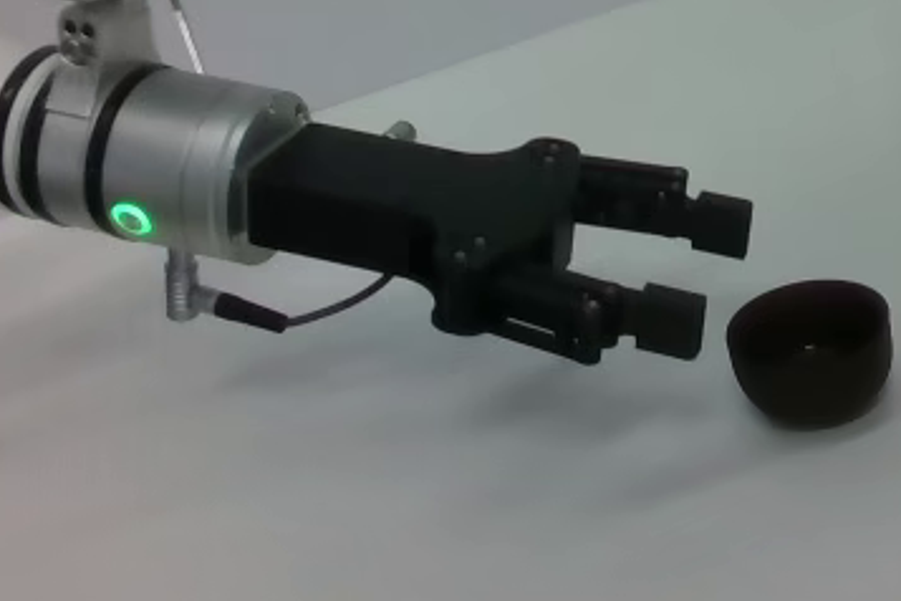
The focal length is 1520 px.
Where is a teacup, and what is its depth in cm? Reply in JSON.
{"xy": [816, 349], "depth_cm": 49.6}
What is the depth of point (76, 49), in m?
0.465
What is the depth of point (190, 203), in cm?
46.0
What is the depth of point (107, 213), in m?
0.466
